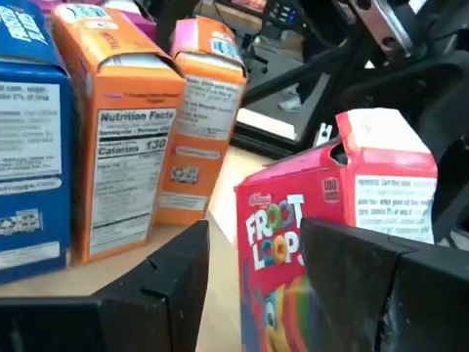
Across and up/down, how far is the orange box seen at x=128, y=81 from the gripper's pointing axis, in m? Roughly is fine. 0.05 meters to the left, then 0.05 meters up.
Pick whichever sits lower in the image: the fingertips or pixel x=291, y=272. Pixel x=291, y=272.
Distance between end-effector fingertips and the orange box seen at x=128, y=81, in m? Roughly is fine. Approximately 0.08 meters.
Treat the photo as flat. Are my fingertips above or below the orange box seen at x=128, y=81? Below.
